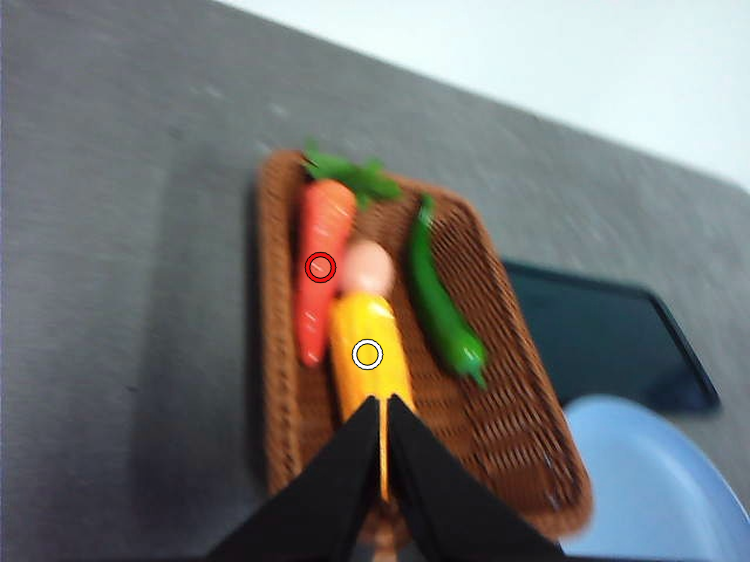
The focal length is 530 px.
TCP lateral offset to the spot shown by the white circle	Left by 0.4 inches
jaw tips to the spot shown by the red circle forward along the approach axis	9.7 inches
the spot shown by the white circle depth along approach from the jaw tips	7.3 inches
